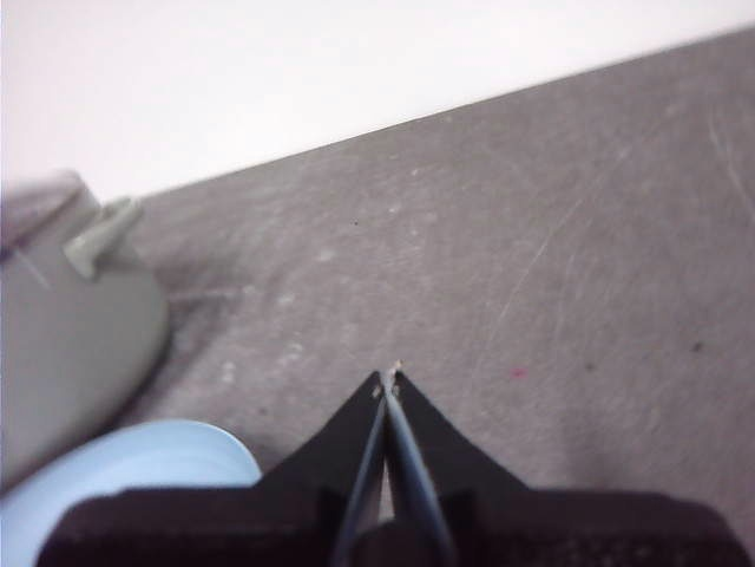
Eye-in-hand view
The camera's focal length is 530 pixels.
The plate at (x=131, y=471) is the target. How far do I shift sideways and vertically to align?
left: 0.151 m; down: 0.147 m
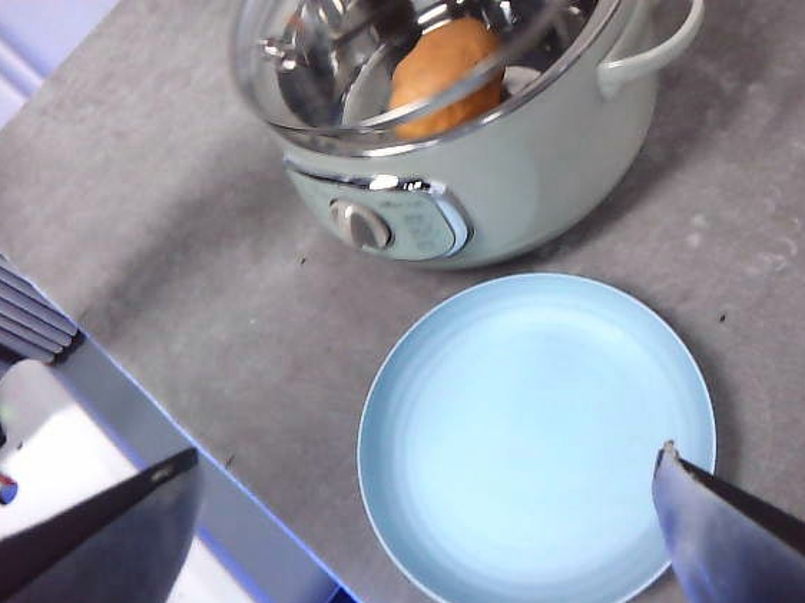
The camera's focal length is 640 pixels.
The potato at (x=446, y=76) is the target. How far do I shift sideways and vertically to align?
right: 0.010 m; up: 0.080 m
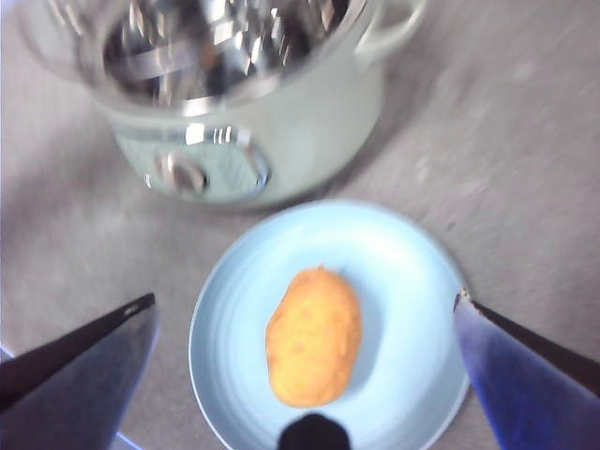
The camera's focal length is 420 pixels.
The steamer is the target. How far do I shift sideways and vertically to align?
left: 0.018 m; up: 0.017 m
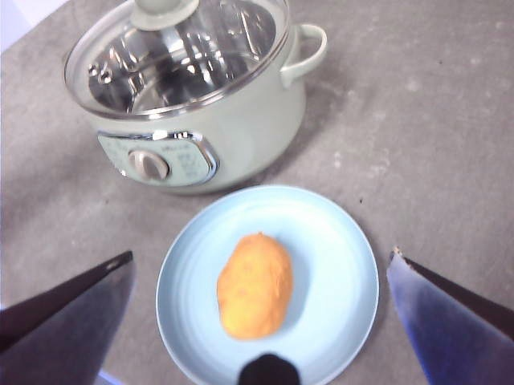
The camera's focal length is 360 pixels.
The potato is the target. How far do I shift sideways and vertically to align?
left: 0.006 m; down: 0.104 m
